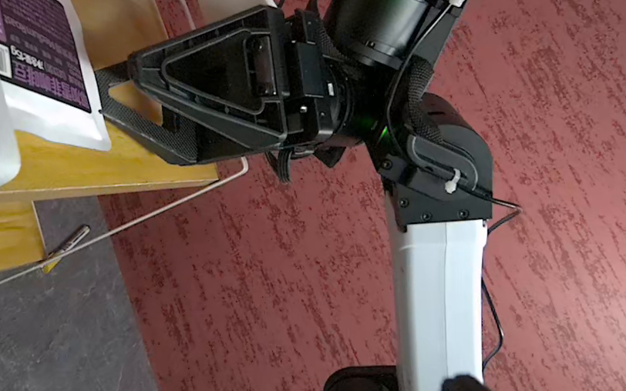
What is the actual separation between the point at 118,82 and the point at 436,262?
0.240m

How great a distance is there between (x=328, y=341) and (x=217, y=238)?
0.231 metres

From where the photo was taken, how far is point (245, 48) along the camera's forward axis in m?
0.256

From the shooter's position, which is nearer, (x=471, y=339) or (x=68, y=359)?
(x=471, y=339)

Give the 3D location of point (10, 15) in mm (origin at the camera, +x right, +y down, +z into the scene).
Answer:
(-115, -63, 172)

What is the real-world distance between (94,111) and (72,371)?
553 millimetres

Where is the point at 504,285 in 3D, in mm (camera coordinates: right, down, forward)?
(256, 110, 857)

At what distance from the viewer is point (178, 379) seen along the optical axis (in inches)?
36.11

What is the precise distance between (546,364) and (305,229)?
0.360 meters

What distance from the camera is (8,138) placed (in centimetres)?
13.2

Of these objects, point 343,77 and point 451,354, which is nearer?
point 343,77

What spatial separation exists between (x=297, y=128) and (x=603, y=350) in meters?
0.721

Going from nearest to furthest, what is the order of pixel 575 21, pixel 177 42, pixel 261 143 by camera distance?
pixel 177 42 < pixel 261 143 < pixel 575 21

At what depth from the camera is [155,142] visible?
0.266 metres

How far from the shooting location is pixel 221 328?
907 millimetres

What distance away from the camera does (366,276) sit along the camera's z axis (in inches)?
34.54

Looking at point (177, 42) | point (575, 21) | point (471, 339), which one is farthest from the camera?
point (575, 21)

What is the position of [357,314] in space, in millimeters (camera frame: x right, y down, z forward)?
(55, 166, 881)

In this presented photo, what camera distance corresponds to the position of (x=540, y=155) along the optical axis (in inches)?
33.18

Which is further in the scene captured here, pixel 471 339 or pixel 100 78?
pixel 471 339

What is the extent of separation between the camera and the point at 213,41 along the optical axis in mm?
239

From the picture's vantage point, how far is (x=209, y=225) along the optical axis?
0.903m

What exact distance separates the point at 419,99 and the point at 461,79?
20.87 inches
